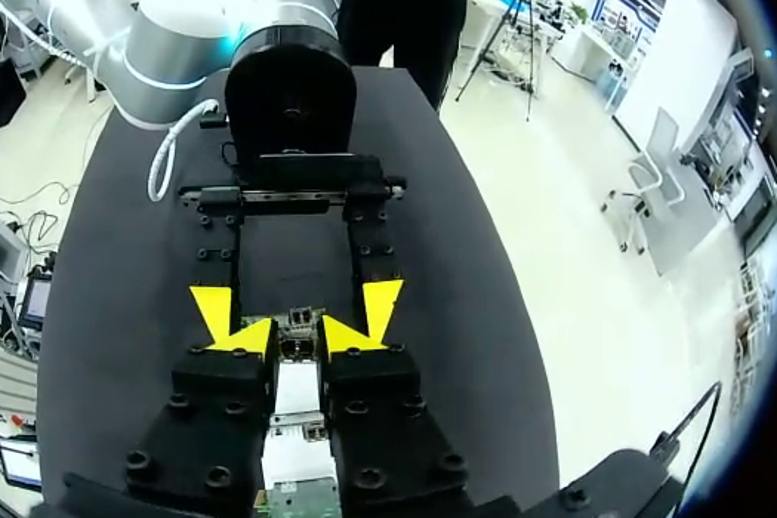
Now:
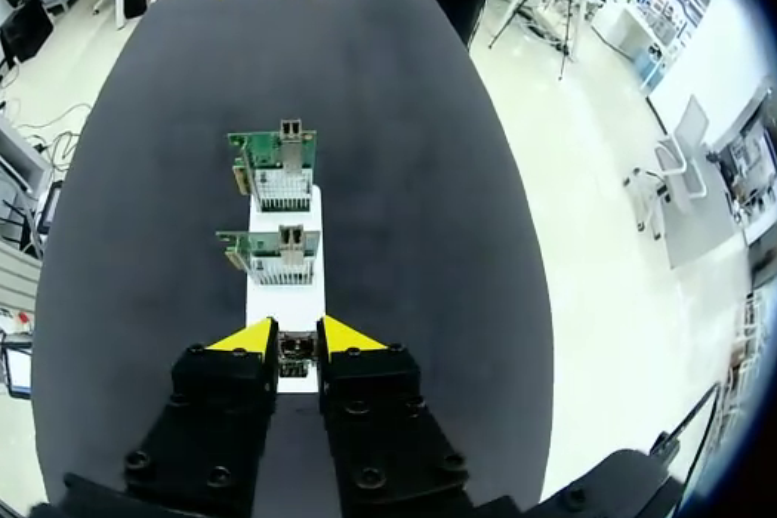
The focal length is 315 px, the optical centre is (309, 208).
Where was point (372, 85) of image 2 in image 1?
hidden
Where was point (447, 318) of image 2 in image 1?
[453, 424]
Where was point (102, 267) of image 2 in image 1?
[104, 402]
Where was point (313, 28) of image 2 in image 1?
hidden
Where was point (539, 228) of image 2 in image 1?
[524, 276]
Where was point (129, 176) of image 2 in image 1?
[117, 307]
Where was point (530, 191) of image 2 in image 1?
[511, 242]
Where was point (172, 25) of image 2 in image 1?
hidden
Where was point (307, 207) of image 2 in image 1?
hidden
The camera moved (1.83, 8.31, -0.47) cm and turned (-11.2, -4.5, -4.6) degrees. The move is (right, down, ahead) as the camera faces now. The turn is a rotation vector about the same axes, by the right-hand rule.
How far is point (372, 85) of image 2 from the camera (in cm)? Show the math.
Match in image 1: hidden, so can't triangulate
Estimated depth ≈ 43.4 cm
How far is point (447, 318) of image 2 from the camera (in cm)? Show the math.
Match in image 1: (453, 424)
Lens distortion: too large to triangulate
Estimated depth ≈ 29.8 cm
